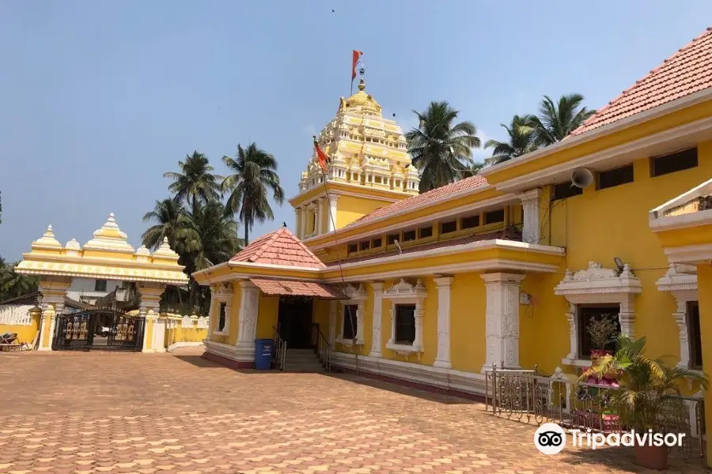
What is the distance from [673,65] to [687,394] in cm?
641

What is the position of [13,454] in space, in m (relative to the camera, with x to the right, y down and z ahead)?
(-3.71, 2.36, 5.82)

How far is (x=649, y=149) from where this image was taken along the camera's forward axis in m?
9.05

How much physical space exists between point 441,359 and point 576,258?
367 centimetres

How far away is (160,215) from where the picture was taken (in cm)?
3919

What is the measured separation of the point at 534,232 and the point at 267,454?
7581 mm

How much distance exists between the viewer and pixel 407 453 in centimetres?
643

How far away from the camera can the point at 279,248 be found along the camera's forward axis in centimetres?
1745

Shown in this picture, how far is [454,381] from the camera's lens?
1150cm

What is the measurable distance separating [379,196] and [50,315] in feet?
46.4

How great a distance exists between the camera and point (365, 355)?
15.1 meters

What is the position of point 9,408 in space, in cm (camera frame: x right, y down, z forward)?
(-552, 274, 855)

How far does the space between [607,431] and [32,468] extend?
6.99m

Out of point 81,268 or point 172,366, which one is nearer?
point 172,366

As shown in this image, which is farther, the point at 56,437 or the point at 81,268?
the point at 81,268

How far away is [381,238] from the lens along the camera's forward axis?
1841 cm

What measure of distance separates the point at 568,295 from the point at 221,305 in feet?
40.8

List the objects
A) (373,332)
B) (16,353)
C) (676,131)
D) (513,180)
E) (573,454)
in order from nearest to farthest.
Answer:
1. (573,454)
2. (676,131)
3. (513,180)
4. (373,332)
5. (16,353)

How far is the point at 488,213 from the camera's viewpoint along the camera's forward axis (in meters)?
13.8

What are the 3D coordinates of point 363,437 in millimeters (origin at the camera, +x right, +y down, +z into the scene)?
(100, 2680, 7176)

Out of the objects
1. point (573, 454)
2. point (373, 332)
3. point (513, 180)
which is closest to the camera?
point (573, 454)

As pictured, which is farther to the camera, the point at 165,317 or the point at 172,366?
the point at 165,317

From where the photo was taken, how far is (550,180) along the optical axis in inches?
431
